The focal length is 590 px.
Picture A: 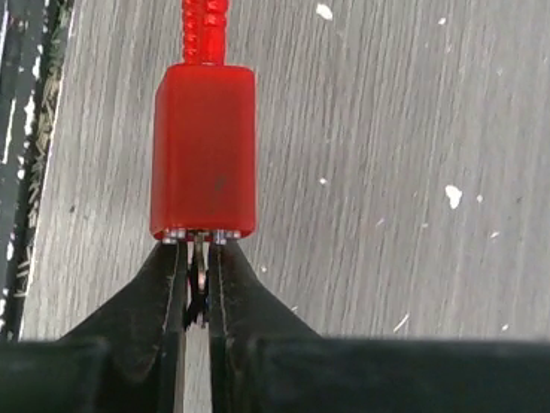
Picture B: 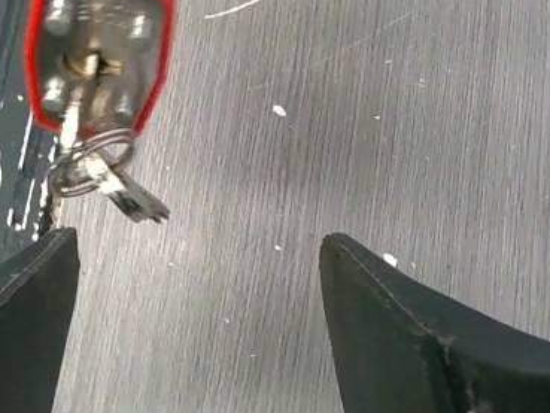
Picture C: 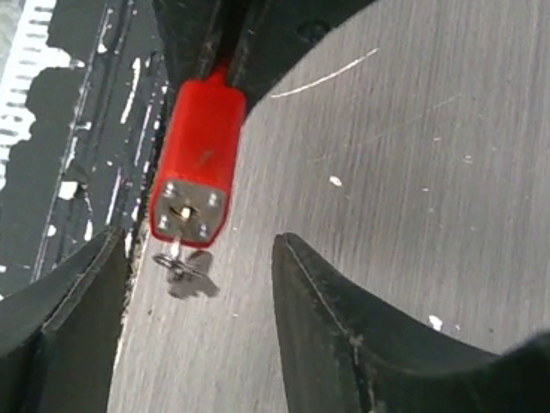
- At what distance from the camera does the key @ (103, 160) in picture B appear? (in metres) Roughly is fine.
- 0.08m.
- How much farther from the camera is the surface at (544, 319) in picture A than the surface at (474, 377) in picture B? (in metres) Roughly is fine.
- 0.23m.
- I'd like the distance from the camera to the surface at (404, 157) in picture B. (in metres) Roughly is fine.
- 0.34m.
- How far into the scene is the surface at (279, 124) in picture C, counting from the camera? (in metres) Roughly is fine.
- 0.40m.
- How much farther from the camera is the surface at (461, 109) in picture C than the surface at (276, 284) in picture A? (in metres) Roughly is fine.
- 0.12m.
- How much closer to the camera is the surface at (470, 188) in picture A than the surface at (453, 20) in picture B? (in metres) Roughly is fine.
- 0.06m.
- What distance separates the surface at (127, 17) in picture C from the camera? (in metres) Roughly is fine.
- 0.42m.
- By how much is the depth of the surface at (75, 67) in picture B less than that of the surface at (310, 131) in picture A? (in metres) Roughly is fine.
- 0.20m.
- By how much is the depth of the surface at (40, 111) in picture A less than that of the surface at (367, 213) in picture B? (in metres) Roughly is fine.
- 0.08m.
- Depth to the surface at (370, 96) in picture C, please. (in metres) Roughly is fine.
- 0.40m.
